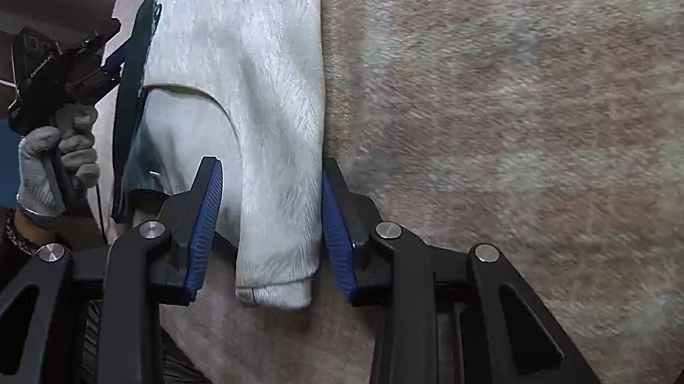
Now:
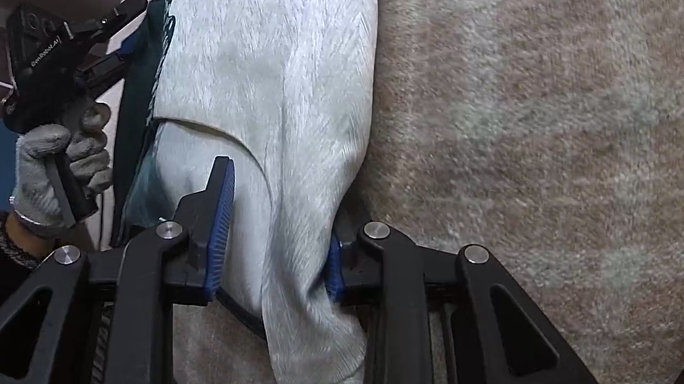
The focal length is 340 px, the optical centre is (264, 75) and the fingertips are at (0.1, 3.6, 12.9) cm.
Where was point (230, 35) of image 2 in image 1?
[202, 13]
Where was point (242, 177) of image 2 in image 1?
[209, 123]
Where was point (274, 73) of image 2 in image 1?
[233, 38]
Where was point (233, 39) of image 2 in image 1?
[205, 16]
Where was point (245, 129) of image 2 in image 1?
[212, 85]
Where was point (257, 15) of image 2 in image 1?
out of view
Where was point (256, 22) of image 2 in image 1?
[221, 0]
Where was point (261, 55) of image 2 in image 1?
[224, 25]
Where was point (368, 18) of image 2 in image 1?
out of view
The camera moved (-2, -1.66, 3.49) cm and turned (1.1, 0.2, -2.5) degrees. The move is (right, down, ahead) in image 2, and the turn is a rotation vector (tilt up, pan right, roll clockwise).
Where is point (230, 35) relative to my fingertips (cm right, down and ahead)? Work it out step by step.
Match in image 1: (202, 13)
Lens distortion: small
With the camera's turn undone = (202, 13) rotated by (-1.1, -0.2, 2.5) degrees = (204, 17)
Parallax in x = 204 - 230 = -26 px
Pixels from centre = 204 - 264 = -60 px
Depth = (focal length * move right - pixels from centre * move ahead) / parallax = (340 * (-2) - (-60) * 3.49) / (-26) = (-680 - (-209.4)) / (-26) = -470.6 / (-26) = 18.1 cm
Right of the camera = (x - centre x) * depth / focal length = (230 - 264) * 18.1 / 340 = -1.8 cm
Down from the camera = (y - centre y) * depth / focal length = (35 - 75) * 18.1 / 340 = -2.1 cm
From the fingertips = (right, down, depth) - fingertips = (-1.8, -2.1, 18.1) - (0.1, 3.6, 12.9) = (-1.9, -5.7, 5.2) cm
Would the fingertips close on that exact spot? no
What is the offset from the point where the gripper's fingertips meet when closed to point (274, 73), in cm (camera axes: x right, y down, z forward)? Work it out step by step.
Match in image 1: (233, 38)
Lens distortion: small
With the camera's turn undone = (233, 38) rotated by (-1.1, -0.2, 2.5) degrees = (233, 43)
Parallax in x = 233 - 274 = -41 px
Pixels from centre = 233 - 264 = -31 px
Depth = (focal length * move right - pixels from centre * move ahead) / parallax = (340 * (-2) - (-31) * 3.49) / (-41) = (-680 - (-108.19)) / (-41) = -571.81 / (-41) = 13.9 cm
Right of the camera = (x - centre x) * depth / focal length = (274 - 264) * 13.9 / 340 = 0.4 cm
Down from the camera = (y - centre y) * depth / focal length = (73 - 75) * 13.9 / 340 = -0.1 cm
From the fingertips = (right, down, depth) - fingertips = (0.4, -0.1, 13.9) - (0.1, 3.6, 12.9) = (0.3, -3.7, 1.0) cm
Would the fingertips close on that exact spot? no
